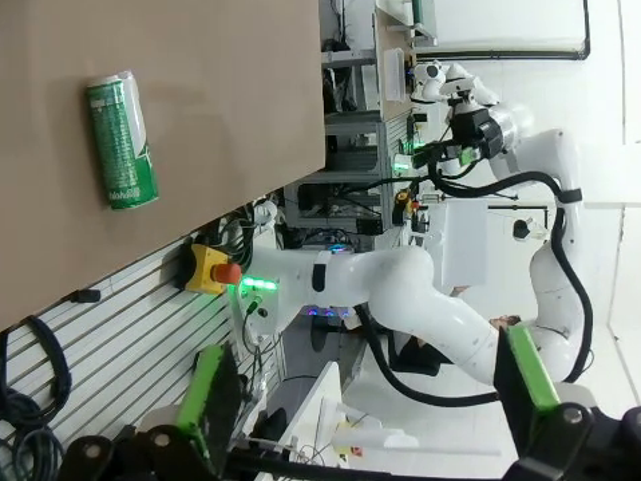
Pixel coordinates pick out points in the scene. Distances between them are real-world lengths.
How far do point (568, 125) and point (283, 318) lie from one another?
3.792 meters

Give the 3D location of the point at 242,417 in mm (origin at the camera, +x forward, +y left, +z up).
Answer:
(1035, 176, -397)

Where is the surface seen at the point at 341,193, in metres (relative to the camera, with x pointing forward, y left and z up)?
(2.906, -0.128, 0.281)

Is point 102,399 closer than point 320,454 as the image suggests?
Yes

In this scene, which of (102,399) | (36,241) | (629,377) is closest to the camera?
(36,241)

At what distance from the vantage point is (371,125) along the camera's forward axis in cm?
279.1

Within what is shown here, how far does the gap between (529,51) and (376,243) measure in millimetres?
2368

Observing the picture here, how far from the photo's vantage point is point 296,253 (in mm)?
1025

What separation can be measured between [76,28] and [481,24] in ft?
13.587

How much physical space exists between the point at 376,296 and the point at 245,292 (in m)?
0.273

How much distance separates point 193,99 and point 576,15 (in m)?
4.140

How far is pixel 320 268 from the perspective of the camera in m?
0.969

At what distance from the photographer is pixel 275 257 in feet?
3.363

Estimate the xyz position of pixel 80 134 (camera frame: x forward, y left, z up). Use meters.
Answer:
(0.431, 0.237, 0.101)

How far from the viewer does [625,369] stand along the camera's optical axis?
3438 mm

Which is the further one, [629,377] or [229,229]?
[629,377]

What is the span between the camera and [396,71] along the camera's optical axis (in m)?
2.638

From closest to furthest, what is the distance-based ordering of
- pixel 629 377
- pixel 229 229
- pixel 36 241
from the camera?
pixel 36 241 < pixel 229 229 < pixel 629 377

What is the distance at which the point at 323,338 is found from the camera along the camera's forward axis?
3.607 m

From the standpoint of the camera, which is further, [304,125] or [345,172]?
[345,172]

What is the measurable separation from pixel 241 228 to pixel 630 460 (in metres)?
0.961

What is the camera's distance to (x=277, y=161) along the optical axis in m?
0.875

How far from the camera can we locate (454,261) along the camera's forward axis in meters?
2.639
